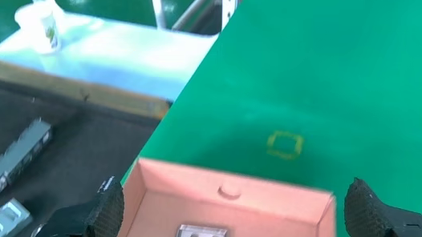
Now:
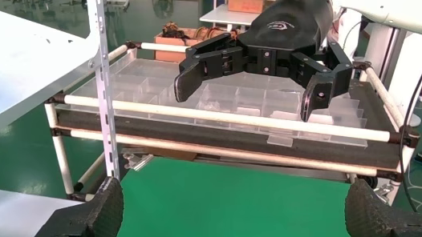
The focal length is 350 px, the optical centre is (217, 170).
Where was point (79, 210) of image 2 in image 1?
on the gripper
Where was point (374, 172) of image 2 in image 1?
out of view
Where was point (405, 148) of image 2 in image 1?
out of view
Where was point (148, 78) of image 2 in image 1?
out of view
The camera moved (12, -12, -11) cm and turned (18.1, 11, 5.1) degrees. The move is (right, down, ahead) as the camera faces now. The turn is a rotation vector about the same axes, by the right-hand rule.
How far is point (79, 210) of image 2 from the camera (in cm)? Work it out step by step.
In image 1: it moves with the camera, so can't triangulate
Estimated depth ~ 12.8 cm
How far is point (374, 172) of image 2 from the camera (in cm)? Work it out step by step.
In image 1: out of view, so can't triangulate
Estimated depth ~ 101.4 cm
